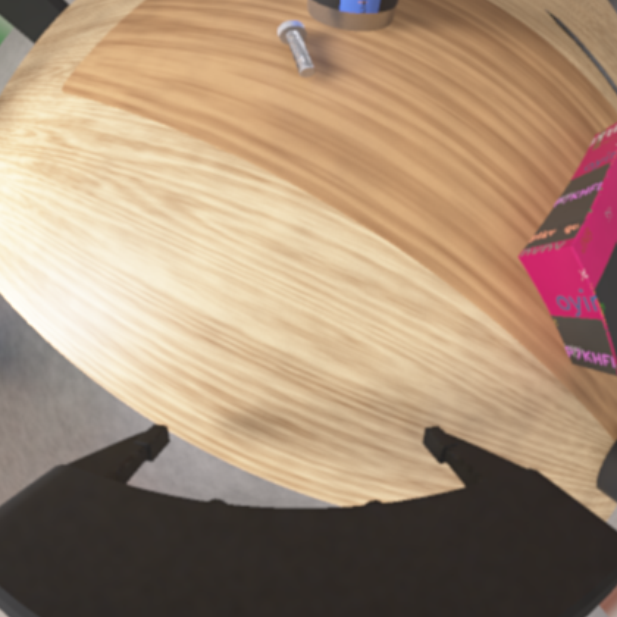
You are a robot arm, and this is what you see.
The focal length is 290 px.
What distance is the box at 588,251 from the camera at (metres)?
About 0.075 metres from the camera.
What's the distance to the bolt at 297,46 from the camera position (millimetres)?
That's 99 millimetres.
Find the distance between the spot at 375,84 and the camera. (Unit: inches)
The depth is 4.4 inches.
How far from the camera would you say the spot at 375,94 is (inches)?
Approximately 4.4 inches.
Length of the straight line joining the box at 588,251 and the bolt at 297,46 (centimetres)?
16.2 centimetres
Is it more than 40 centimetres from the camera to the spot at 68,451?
yes
